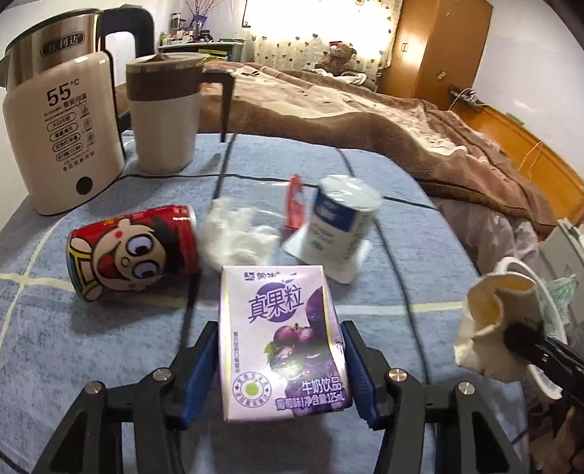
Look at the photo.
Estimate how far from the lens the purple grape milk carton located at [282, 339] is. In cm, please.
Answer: 9.4 centimeters
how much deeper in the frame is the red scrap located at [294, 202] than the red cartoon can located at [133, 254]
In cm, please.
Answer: 8.5 centimeters
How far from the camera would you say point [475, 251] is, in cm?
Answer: 63.5 centimeters
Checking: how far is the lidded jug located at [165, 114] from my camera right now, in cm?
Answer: 20.3 centimeters
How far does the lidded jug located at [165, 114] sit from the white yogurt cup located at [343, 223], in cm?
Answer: 20.0 centimeters
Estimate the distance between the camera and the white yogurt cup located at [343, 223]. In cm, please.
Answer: 16.5 centimeters
